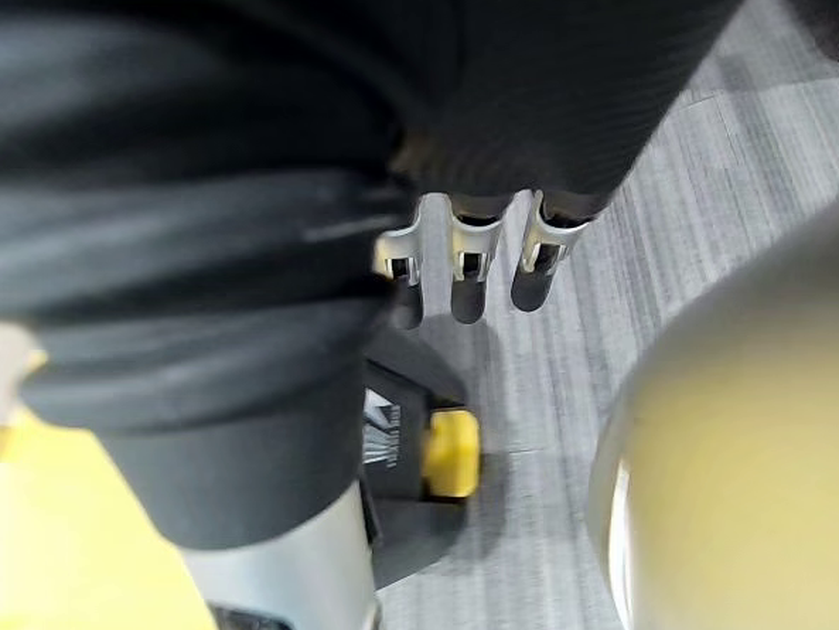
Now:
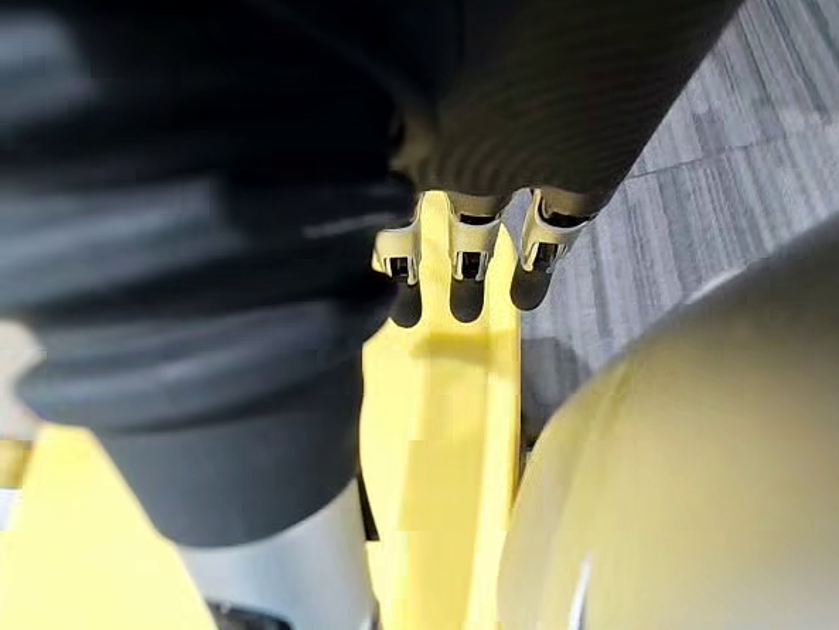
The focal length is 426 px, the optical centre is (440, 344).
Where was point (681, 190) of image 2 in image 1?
hidden
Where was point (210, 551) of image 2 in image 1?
on the gripper
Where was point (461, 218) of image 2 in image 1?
on the gripper
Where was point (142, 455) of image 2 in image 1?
on the gripper
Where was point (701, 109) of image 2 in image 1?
hidden
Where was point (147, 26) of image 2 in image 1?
on the gripper
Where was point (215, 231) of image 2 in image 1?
on the gripper
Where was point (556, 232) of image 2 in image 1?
on the gripper
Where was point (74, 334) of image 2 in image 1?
on the gripper
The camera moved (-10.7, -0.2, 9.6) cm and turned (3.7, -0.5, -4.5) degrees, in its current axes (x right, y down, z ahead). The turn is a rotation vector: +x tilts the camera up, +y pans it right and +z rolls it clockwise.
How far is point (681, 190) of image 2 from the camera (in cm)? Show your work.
Same point in image 1: hidden, so can't triangulate
Estimated depth ~ 61.4 cm
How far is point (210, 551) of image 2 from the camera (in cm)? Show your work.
Same point in image 1: it moves with the camera, so can't triangulate
Estimated depth ~ 5.2 cm
